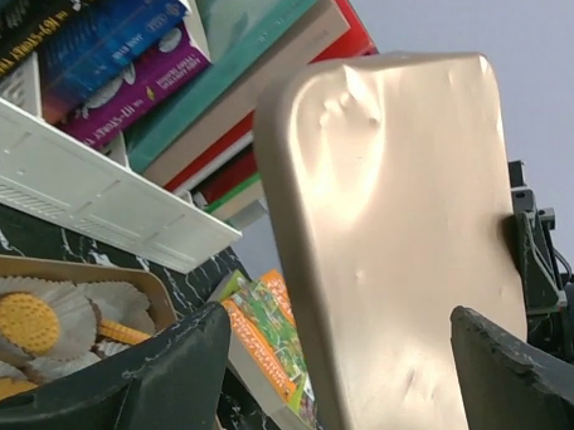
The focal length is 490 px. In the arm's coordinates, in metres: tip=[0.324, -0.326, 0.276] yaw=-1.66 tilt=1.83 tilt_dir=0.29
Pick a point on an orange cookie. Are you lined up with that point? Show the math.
Orange cookie: at (24, 318)
Going straight down, the gripper lands at: (334, 325)
Offset right in the image ≈ -0.047 m
Offset up in the image ≈ 0.170 m
Image right, in the arm's axes = (cos(yaw), sin(yaw)) = (cos(-1.66), sin(-1.66)) = (-0.089, -0.996)
Image up, in the arm's axes = (-sin(yaw), cos(yaw)) = (0.996, -0.089)
Move = offset right × image right + offset up × image up = -0.047 × (-0.089, -0.996) + 0.170 × (0.996, -0.089) = (0.174, 0.032) m
Target = tip + move = (0.324, -0.326) + (0.174, 0.032) = (0.498, -0.294) m
Distance to move = √(0.174² + 0.032²) = 0.177 m
Lined up (within 0.02 m)? 0.177 ≥ 0.02, so no
